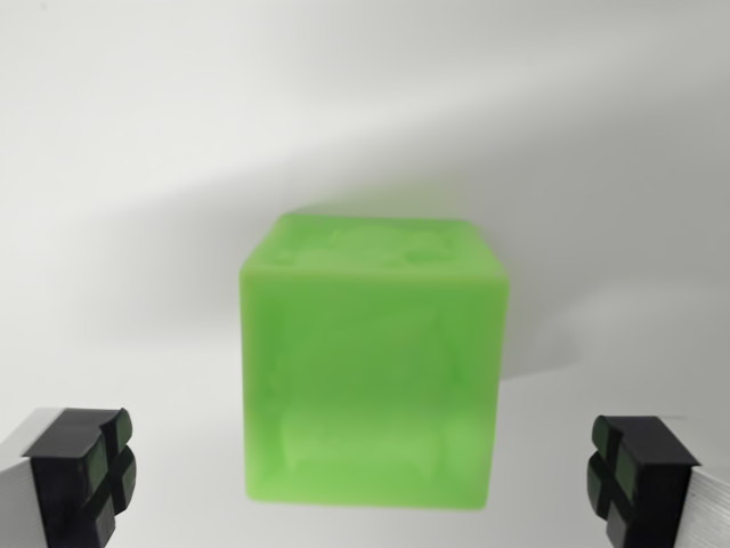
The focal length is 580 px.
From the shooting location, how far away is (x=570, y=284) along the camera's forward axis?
16.2 centimetres

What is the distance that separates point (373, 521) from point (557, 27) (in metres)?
0.152

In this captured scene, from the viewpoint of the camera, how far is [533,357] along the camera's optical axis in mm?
169

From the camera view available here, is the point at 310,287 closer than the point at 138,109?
Yes

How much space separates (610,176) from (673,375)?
0.206 ft

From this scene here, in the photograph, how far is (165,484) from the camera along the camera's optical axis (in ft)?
0.593

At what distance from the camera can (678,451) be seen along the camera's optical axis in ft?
0.304

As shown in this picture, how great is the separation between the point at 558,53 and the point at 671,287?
0.071 metres

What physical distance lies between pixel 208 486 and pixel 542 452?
0.104 metres

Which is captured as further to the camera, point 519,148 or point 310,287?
point 519,148

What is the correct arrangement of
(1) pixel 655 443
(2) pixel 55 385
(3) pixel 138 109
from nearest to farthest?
(1) pixel 655 443
(3) pixel 138 109
(2) pixel 55 385

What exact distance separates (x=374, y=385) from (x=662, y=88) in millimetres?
106

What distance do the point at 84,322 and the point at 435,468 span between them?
0.358ft

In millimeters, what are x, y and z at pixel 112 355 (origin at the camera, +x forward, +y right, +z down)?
(169, -76, 23)

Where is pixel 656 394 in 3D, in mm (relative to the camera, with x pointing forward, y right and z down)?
(172, 84, 35)

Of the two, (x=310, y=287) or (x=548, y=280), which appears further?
(x=548, y=280)

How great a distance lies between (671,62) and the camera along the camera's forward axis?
146 millimetres

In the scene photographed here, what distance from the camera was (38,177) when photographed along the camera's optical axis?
0.154 m

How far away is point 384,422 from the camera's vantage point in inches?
4.56

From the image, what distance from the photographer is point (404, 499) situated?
0.122m

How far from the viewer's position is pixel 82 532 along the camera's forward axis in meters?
0.090

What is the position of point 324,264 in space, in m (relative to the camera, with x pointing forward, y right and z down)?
(0.111, -0.009, -0.002)

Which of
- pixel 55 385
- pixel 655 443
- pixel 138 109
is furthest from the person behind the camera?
pixel 55 385
